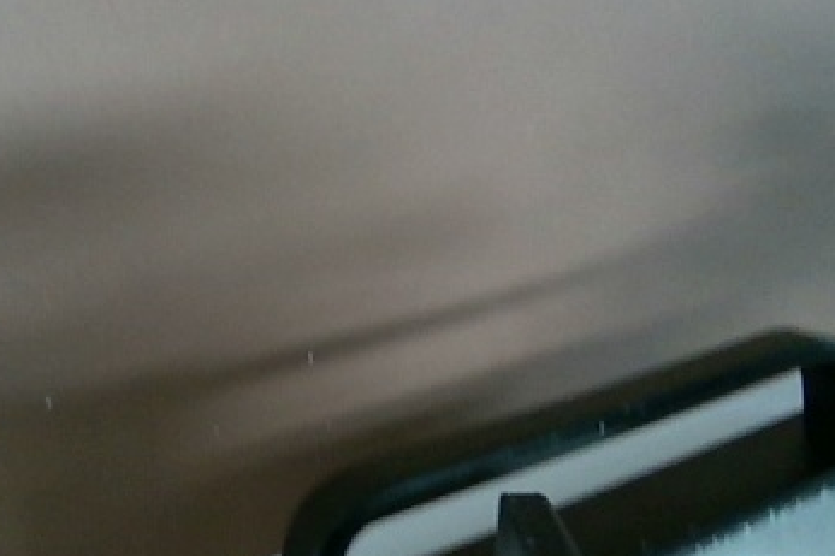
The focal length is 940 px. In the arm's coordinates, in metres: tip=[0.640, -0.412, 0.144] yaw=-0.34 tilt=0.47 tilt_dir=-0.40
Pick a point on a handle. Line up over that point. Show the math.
Handle: at (369, 492)
Spot straight below the gripper: (39, 309)
Gap right in the picture ≈ 0.046 m
Gap up in the picture ≈ -0.018 m
Picture right, in the arm's axes = (cos(yaw), sin(yaw)) = (cos(-0.34), sin(-0.34)) = (0.943, -0.333)
Picture up, in the arm's axes = (-sin(yaw), cos(yaw)) = (0.333, 0.943)
Move = gap right · picture right + gap up · picture up = 0.046 · (0.943, -0.333) + (-0.018) · (0.333, 0.943) = (0.037, -0.032) m
Goal = tip + move = (0.640, -0.412) + (0.037, -0.032) = (0.677, -0.444) m
Length of the move = √(0.037² + (-0.032)²) = 0.049 m
Lined up already (within 0.02 m)? 0.049 ≥ 0.02, so no
